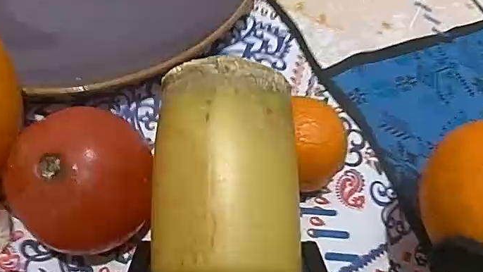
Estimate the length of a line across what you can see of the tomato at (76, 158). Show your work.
Real span ≈ 4.5 cm
Endpoints: (75, 253), (78, 106)
Apparent span = √((78 − 75)² + (253 − 106)²) = 147 px
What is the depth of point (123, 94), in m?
0.176
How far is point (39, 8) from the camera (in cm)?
18.4
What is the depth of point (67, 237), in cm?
12.1
